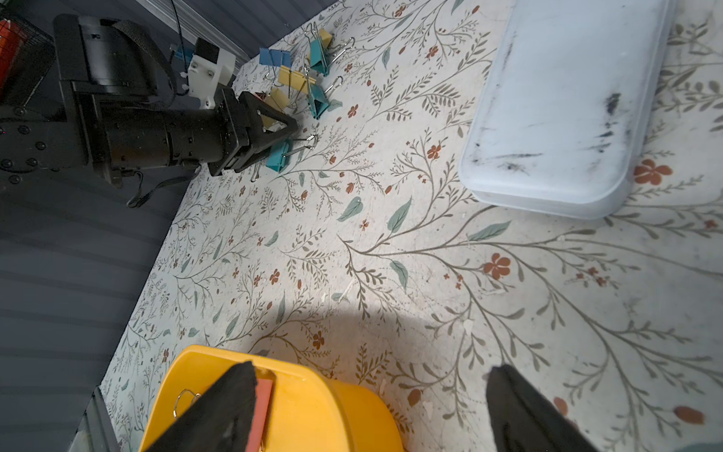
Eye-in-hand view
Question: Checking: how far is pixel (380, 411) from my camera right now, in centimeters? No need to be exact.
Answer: About 19 centimeters from the camera.

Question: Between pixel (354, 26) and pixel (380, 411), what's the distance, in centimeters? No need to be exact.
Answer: My estimate is 44 centimeters.

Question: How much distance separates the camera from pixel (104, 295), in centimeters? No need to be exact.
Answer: It's 64 centimeters away.

